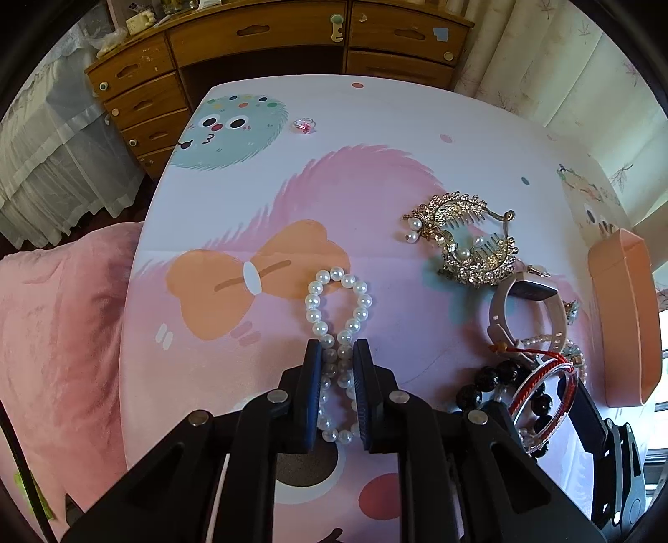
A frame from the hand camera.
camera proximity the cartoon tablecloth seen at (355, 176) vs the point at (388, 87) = cartoon tablecloth seen at (355, 176)
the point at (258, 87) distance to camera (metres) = 0.210
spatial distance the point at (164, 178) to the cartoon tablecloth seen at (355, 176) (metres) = 0.154
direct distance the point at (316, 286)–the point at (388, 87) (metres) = 0.242
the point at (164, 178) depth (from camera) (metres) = 0.165
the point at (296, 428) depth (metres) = 0.068
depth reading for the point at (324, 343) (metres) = 0.130
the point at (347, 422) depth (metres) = 0.119
